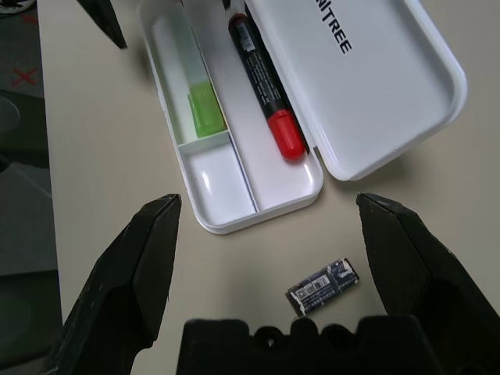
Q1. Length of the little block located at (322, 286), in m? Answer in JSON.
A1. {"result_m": 0.043}

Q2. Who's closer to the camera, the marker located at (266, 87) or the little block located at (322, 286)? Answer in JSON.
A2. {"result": "little block"}

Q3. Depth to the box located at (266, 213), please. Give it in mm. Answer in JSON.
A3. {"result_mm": 195}

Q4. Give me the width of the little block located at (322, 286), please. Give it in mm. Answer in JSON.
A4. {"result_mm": 17}

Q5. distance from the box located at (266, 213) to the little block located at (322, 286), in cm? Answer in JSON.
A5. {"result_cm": 5.4}

